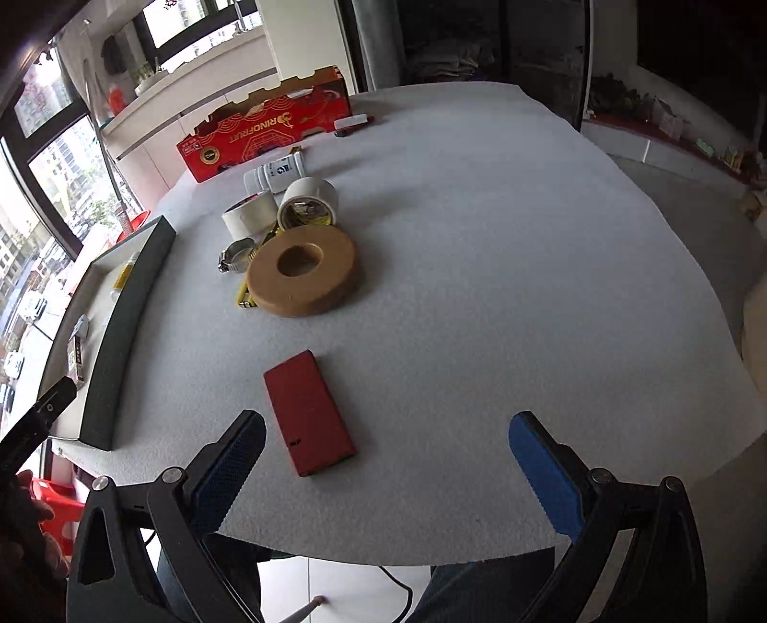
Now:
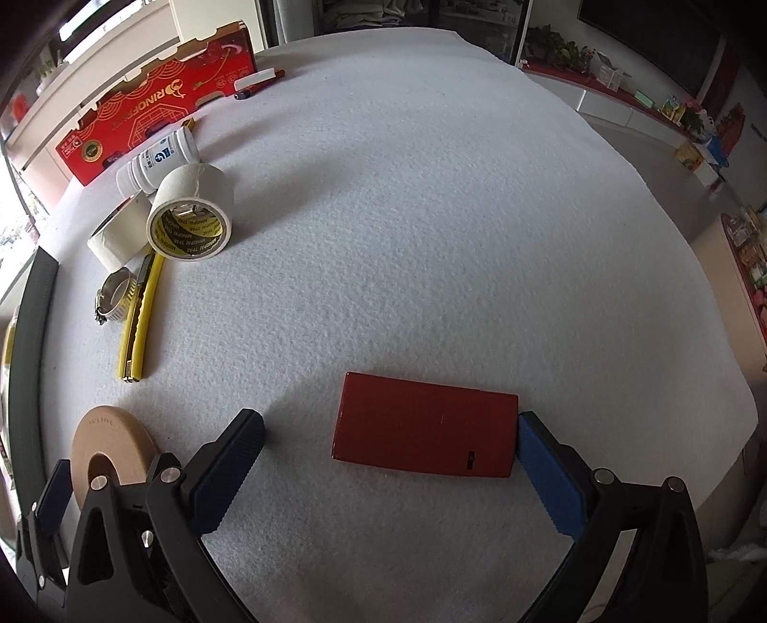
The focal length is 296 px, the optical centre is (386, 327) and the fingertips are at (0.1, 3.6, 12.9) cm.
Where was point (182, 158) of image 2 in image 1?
[298, 174]
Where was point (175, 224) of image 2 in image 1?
[295, 216]
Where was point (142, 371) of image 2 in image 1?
[255, 308]
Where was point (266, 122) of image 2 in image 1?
[360, 157]
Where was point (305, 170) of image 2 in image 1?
[390, 196]
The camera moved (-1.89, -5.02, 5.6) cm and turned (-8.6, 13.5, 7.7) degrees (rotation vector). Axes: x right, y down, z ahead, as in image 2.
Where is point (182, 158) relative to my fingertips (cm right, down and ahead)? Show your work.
Match in image 1: (298, 174)
Lens distortion: too large to triangulate
Depth by eye: about 15.6 cm
Right of the camera: about -15.4 cm
Down from the camera: about -12.8 cm
Offset = (right, down, depth) - fingertips = (-15.4, -12.8, 15.6) - (0.1, 3.6, 12.9) = (-15.5, -16.4, 2.7) cm
Is that point where the fingertips would close? no
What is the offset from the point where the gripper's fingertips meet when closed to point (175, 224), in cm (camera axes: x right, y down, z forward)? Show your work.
Match in image 1: (295, 216)
Lens distortion: too large to triangulate
Depth by eye: about 13.2 cm
Right of the camera: about -12.3 cm
Down from the camera: about -6.0 cm
Offset = (right, down, depth) - fingertips = (-12.3, -6.0, 13.2) - (0.1, 3.6, 12.9) = (-12.4, -9.6, 0.3) cm
Is that point where the fingertips would close? no
